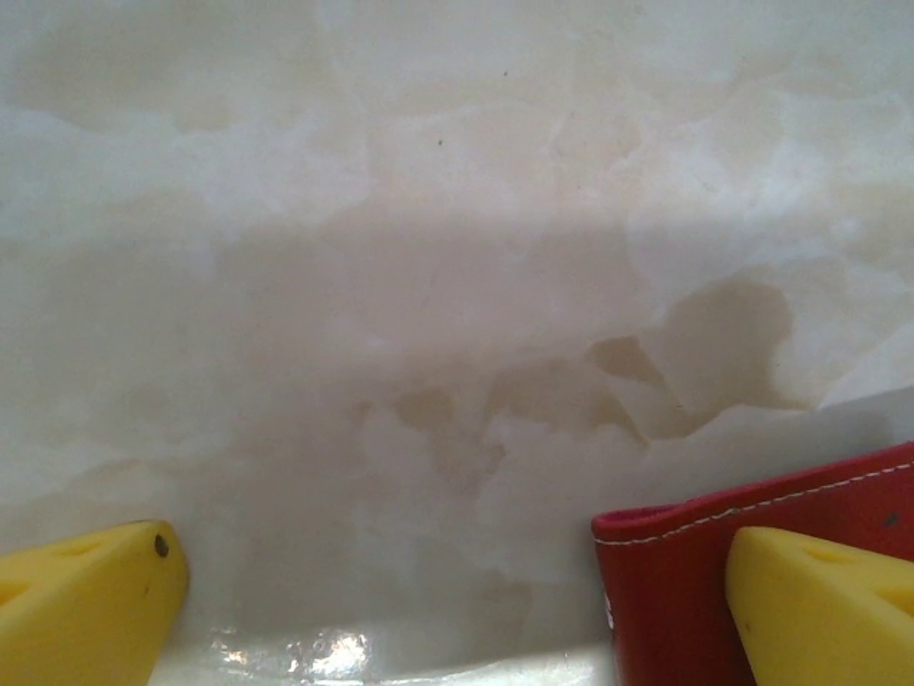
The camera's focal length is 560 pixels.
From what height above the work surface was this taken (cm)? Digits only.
9.7
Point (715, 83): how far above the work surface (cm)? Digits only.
0.0
